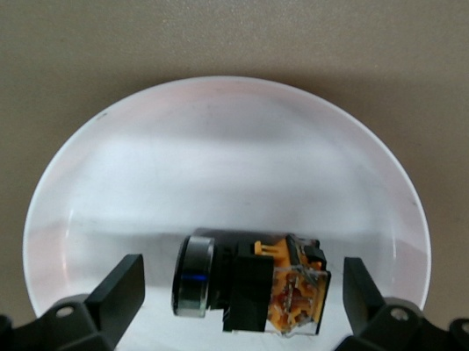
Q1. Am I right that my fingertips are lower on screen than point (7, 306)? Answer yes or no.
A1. no

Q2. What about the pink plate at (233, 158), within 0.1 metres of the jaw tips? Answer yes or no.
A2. yes

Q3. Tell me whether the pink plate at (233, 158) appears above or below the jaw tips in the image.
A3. above

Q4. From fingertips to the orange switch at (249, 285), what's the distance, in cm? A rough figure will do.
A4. 2 centimetres

